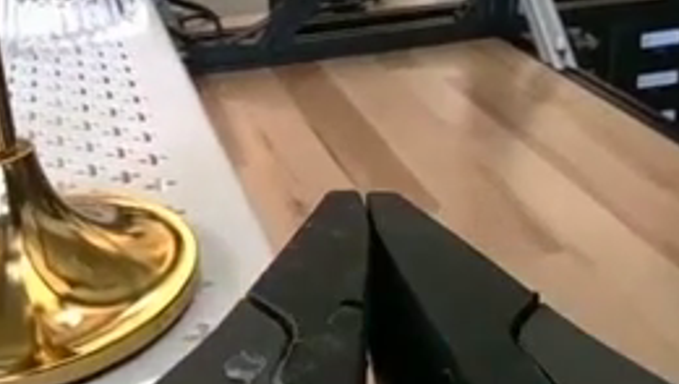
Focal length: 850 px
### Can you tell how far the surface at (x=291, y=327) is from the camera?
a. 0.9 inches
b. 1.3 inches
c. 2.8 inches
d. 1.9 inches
c

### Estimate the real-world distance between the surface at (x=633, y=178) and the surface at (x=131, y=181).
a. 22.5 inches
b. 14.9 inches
b

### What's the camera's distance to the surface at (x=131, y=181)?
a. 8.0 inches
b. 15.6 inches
a

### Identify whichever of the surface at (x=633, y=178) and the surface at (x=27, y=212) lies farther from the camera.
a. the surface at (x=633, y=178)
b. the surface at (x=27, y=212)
a

